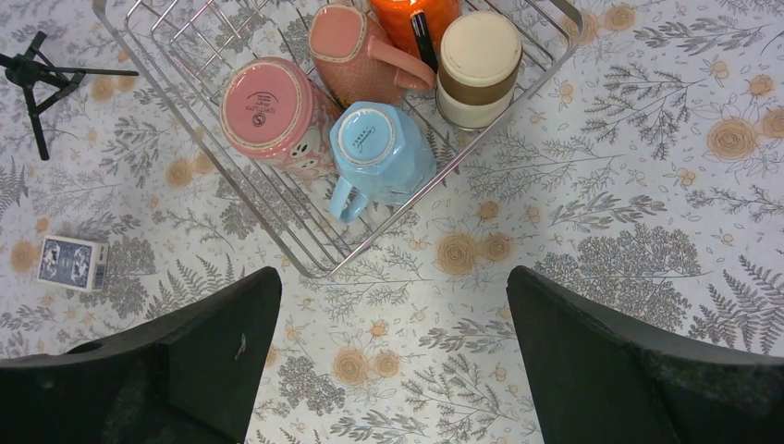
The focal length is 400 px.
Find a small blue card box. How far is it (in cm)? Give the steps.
Pixel: (72, 264)
Edges: (69, 288), (76, 239)
Apparent span = sqrt((76 - 69)^2 + (288 - 239)^2) = 49 px
Real span ≈ 6.5 cm
Distance from the camera = focal length * real span / apparent span = 400 * 6.5 / 49 = 53.1 cm
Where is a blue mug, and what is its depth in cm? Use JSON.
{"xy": [379, 147], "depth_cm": 30.8}
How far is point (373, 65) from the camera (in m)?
0.344
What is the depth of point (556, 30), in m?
0.416
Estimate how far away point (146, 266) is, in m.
0.514
